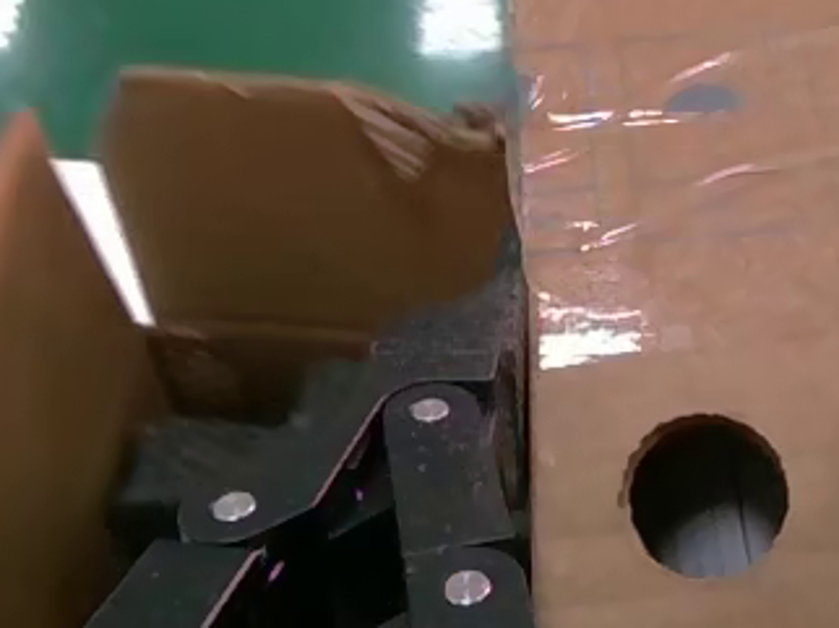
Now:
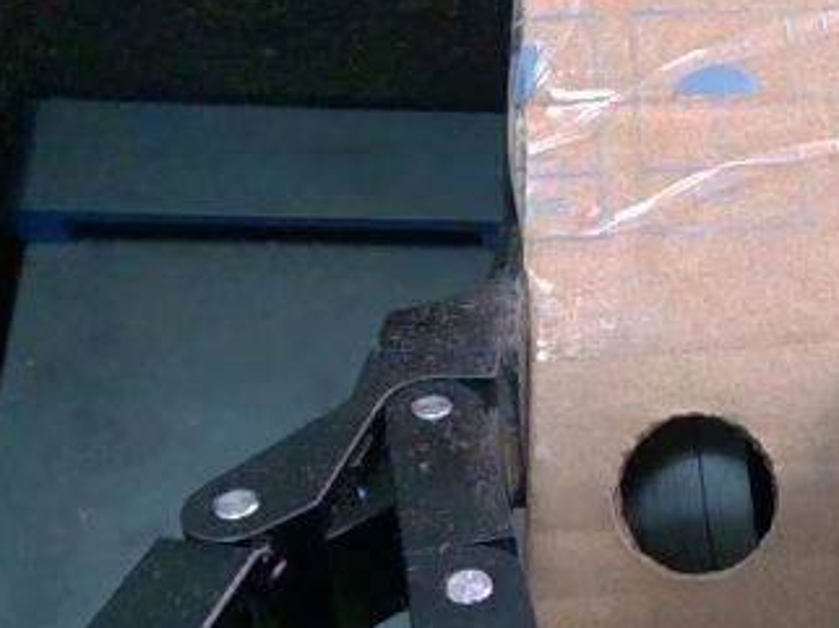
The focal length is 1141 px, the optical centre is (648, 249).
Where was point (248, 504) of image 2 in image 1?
on the gripper
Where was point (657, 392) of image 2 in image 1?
moved
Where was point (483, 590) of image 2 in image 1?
on the gripper
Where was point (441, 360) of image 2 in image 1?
on the gripper
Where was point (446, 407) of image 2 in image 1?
on the gripper
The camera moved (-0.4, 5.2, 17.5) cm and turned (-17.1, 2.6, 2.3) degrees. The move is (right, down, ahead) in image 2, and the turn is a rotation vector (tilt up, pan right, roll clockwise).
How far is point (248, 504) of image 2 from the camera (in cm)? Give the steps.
In image 1: it moves with the camera, so can't triangulate
Estimated depth ≈ 10.4 cm
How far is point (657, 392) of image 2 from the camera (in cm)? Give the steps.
In image 1: it moved, so can't triangulate
Estimated depth ≈ 14.1 cm
